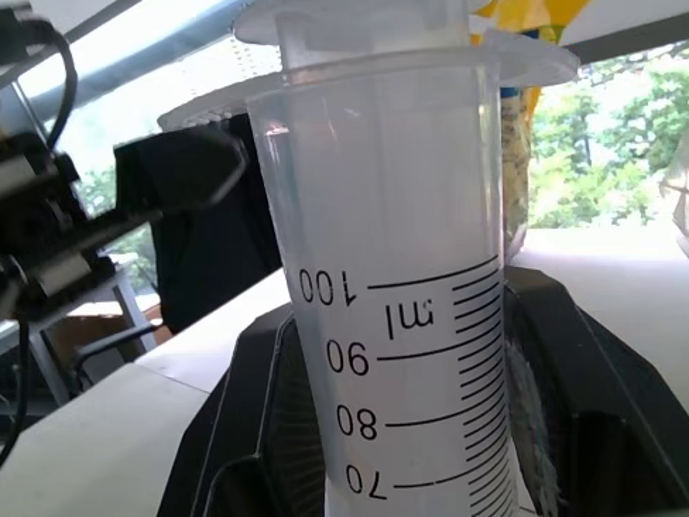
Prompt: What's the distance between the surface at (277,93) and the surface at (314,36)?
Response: roughly 0.9 centimeters

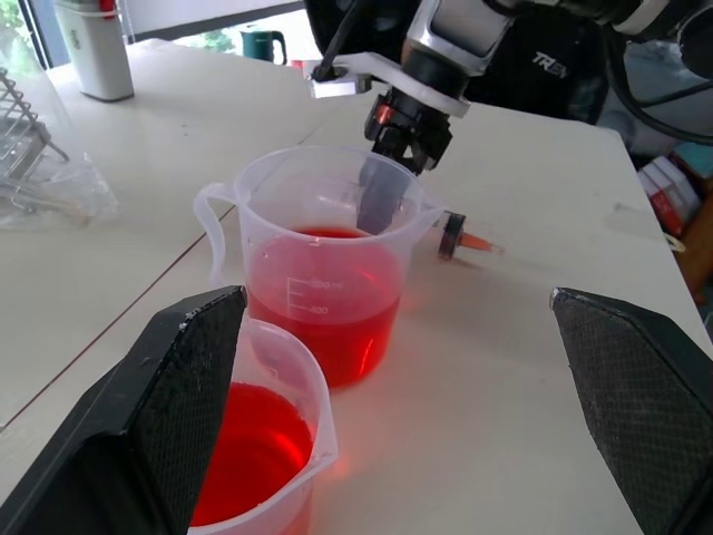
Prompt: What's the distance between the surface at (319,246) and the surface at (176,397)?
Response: roughly 13.2 centimeters

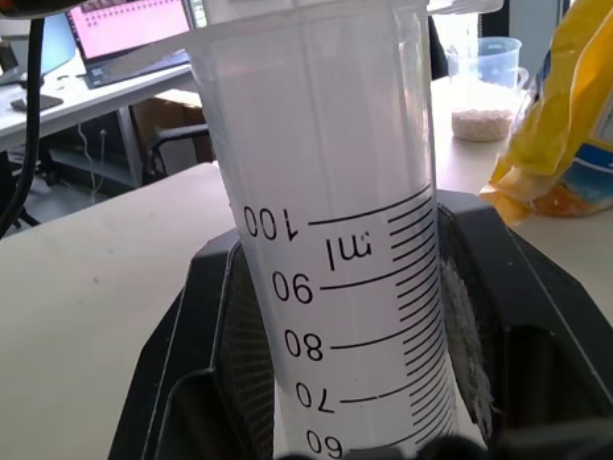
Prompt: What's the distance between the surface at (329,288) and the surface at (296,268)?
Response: roughly 0.6 centimeters

